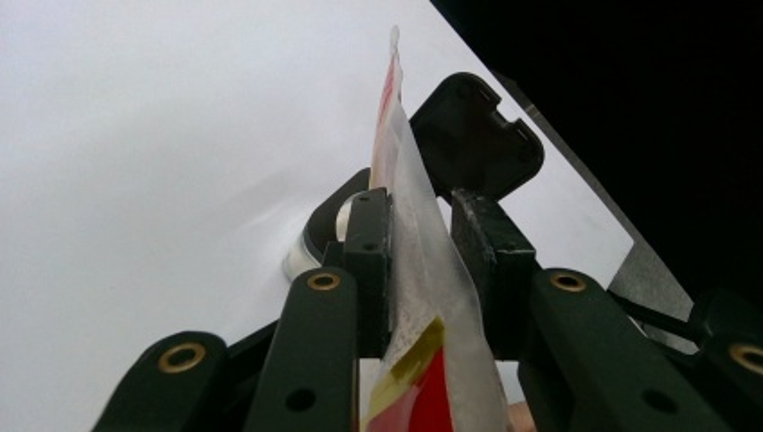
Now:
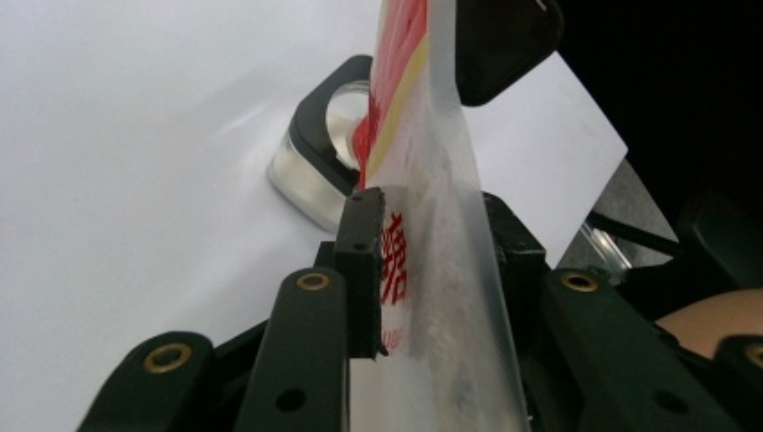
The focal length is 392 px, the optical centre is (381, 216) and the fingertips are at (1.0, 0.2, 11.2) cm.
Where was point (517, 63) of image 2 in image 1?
[513, 176]
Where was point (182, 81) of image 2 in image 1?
[214, 182]
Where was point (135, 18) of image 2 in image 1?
[181, 130]
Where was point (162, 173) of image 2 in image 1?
[189, 264]
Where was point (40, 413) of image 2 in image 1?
out of view
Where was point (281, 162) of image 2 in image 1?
[295, 259]
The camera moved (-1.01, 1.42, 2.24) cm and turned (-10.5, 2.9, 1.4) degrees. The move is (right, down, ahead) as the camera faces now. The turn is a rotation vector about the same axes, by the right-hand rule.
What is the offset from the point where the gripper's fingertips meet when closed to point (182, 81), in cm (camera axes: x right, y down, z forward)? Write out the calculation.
Match in image 1: (214, 182)
Lens distortion: small
Corrected for the turn = (214, 182) rotated by (10.5, -2.9, -1.4) degrees = (182, 111)
Disparity in y = 111 − 81 = 30 px
Pixels from centre = 111 − 216 = -105 px
Depth = (focal length × move down − pixels from centre × move ahead) / disparity = (392 × 1.42 − (-105) × 2.24) / 30 = (556.64 − (-235.2)) / 30 = 791.84 / 30 = 26.4 cm
Right of the camera = (x − centre x) × depth / focal length = (182 − 381) × 26.4 / 392 = -13.4 cm
Down from the camera = (y − centre y) × depth / focal length = (81 − 216) × 26.4 / 392 = -9.1 cm
Offset = (right, down, depth) − fingertips = (-13.4, -9.1, 26.4) − (1.0, 0.2, 11.2) = (-14.4, -9.3, 15.2) cm
Would the fingertips close on that exact spot? no
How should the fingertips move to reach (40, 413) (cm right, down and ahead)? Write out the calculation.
Match in image 1: out of view, so can't triangulate
Depth ≈ 18.9 cm
Right of the camera ≈ -16.6 cm
Down from the camera ≈ 9.6 cm
Offset = (right, down, depth) − fingertips = (-16.6, 9.6, 18.9) − (1.0, 0.2, 11.2) = (-17.6, 9.4, 7.7) cm
Would the fingertips close on that exact spot? no
